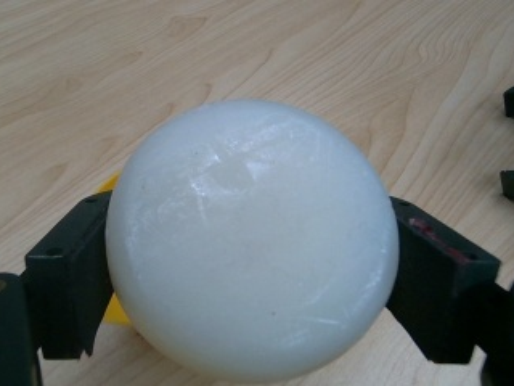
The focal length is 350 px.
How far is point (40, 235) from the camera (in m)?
0.195
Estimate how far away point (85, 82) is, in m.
0.252
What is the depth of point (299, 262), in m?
0.069
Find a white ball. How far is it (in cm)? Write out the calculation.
Position in the image: (252, 237)
Edges: (106, 240), (397, 240)
Size in the image = 397 - 106 = 291 px
True size ~ 6.2 cm
Distance = focal length * true size / size in the image = 350 * 6.2 / 291 = 7.5 cm
